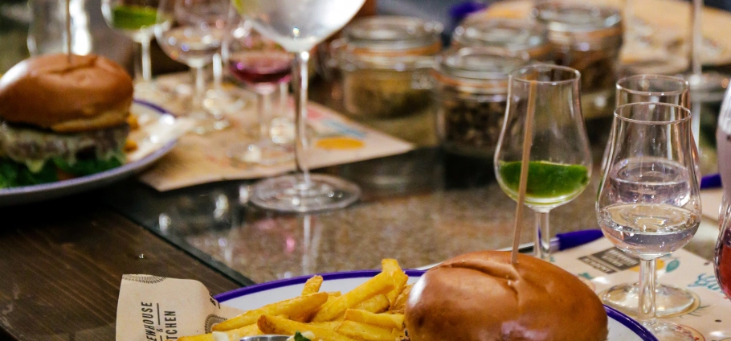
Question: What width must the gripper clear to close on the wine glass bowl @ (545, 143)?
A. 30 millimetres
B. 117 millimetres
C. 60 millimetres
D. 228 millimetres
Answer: C. 60 millimetres

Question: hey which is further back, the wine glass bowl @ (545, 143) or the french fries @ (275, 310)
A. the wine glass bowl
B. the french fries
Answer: A. the wine glass bowl

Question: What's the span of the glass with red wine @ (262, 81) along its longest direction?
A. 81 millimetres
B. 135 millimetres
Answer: B. 135 millimetres

